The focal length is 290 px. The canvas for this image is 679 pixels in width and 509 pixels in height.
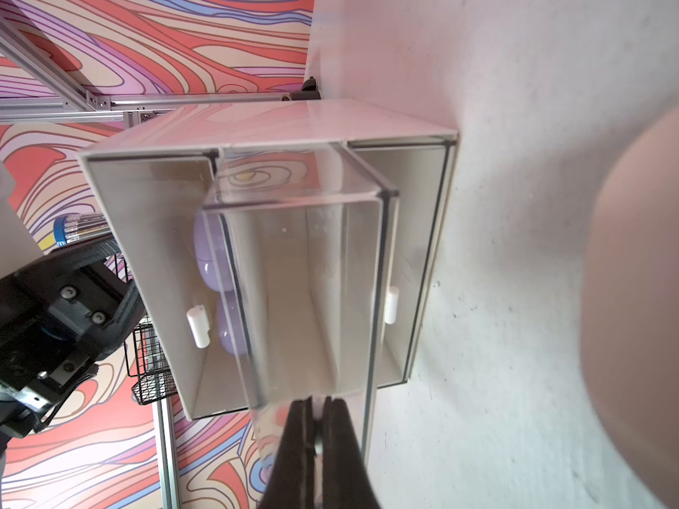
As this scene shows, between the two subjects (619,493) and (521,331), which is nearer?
(619,493)

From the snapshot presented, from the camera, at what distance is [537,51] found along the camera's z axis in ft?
0.281

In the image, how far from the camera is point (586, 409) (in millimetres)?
82

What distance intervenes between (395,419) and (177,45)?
0.603m

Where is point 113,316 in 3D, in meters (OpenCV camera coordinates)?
(-0.145, 0.037, 0.175)

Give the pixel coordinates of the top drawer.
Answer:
[166,219]

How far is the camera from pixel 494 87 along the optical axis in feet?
0.333

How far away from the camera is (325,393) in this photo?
0.130 m

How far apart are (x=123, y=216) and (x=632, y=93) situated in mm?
156

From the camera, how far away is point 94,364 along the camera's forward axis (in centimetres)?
18.8

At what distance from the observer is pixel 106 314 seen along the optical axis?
0.172 meters

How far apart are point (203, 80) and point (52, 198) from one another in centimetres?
38.5

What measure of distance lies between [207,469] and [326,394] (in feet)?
2.254

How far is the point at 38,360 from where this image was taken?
15.8 centimetres

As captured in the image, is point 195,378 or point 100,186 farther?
point 195,378

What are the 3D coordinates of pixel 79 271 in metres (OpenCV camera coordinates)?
(-0.159, 0.010, 0.166)

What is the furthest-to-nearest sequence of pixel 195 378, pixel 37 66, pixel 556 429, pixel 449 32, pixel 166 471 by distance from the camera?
pixel 166 471
pixel 37 66
pixel 195 378
pixel 449 32
pixel 556 429

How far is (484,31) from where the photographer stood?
0.341ft
